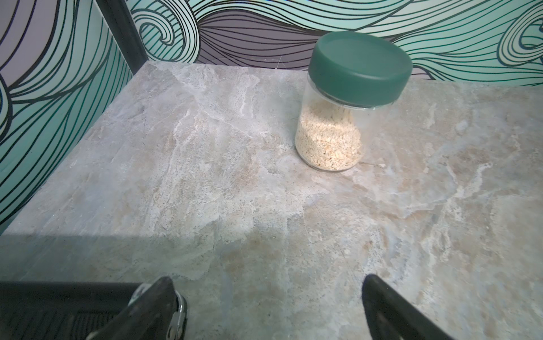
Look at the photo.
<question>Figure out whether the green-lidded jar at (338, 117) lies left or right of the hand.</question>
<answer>It's right for the green-lidded jar at (338, 117).</answer>
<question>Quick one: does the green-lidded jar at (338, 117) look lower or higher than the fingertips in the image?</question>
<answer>The green-lidded jar at (338, 117) is higher in the image.</answer>
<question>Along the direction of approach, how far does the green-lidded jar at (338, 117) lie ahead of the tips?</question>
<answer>The green-lidded jar at (338, 117): 111 millimetres.</answer>
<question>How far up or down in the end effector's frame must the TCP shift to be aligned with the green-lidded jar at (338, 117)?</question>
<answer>The gripper should go 53 millimetres up.</answer>
